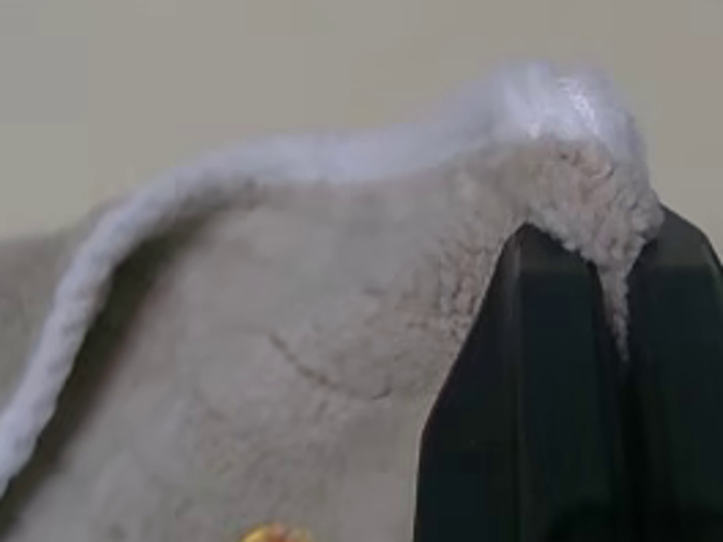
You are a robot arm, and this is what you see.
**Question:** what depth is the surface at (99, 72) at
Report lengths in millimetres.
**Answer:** 238 millimetres.

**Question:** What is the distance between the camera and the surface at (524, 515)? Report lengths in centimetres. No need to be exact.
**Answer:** 8 centimetres.

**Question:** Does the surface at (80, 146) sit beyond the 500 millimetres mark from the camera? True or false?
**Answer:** false

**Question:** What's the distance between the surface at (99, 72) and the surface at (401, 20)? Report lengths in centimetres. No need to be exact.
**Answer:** Estimated: 7 centimetres.

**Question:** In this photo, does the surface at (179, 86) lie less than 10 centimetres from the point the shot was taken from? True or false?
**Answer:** false

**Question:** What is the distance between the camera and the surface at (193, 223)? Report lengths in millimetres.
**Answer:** Roughly 186 millimetres from the viewpoint.

